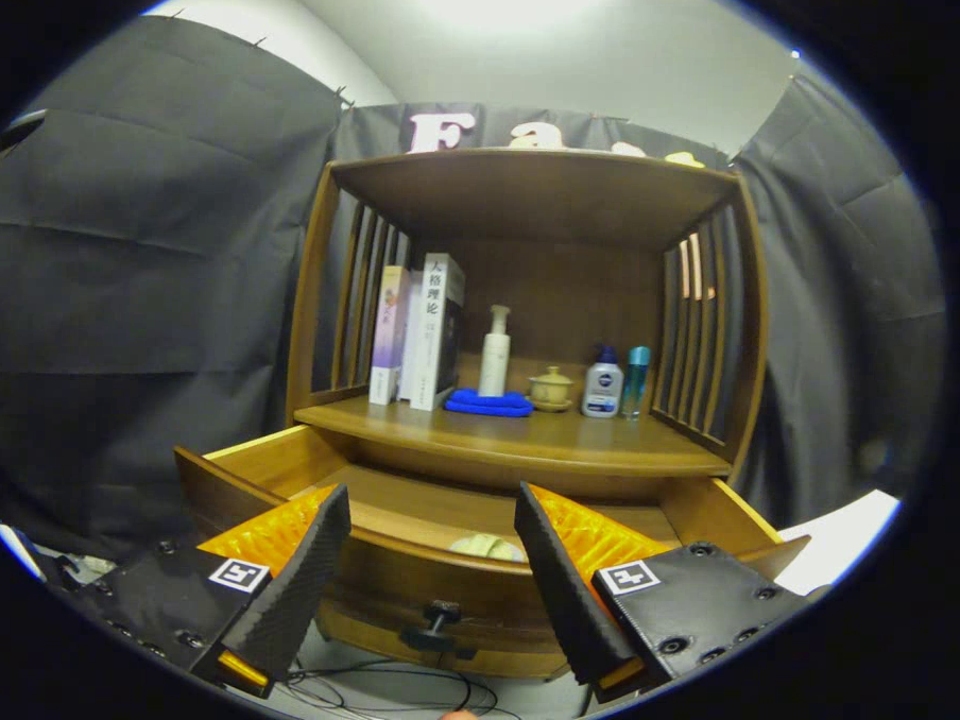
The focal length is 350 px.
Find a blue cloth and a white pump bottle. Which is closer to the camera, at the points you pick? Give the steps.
Blue cloth: pixel (508, 405), depth ~ 51.9 cm
White pump bottle: pixel (499, 341), depth ~ 57.7 cm
Comparison: 51.9 < 57.7
Answer: blue cloth
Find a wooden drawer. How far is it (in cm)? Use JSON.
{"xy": [414, 514], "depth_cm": 36.6}
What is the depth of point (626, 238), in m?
0.554
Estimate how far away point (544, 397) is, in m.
0.568
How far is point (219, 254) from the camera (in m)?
0.793
